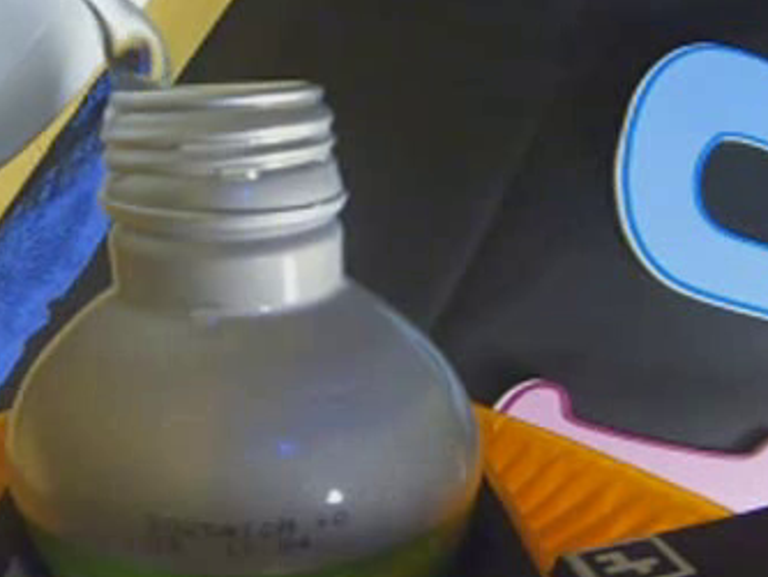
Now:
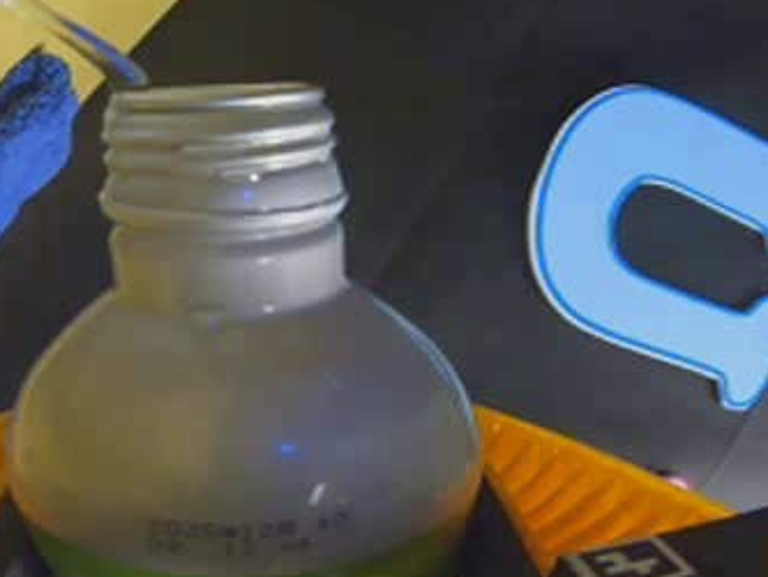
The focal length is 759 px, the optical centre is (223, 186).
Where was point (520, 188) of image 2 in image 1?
[602, 154]
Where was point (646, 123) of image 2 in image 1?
[718, 80]
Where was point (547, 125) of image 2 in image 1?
[621, 90]
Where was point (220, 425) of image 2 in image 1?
moved
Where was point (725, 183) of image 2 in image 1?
out of view
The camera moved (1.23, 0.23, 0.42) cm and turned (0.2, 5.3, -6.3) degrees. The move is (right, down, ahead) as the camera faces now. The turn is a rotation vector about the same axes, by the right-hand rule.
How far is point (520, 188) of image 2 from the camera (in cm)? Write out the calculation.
Same point in image 1: (602, 154)
Lens distortion: too large to triangulate
Depth ≈ 56.8 cm
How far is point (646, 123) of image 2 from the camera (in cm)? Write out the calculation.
Same point in image 1: (718, 80)
Lens distortion: too large to triangulate
Depth ≈ 55.3 cm
